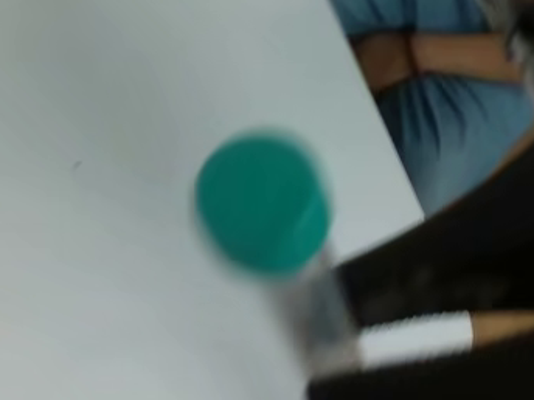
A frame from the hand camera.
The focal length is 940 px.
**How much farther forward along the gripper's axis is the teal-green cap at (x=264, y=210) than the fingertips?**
About 0.019 meters.

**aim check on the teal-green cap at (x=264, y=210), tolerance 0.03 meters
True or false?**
true

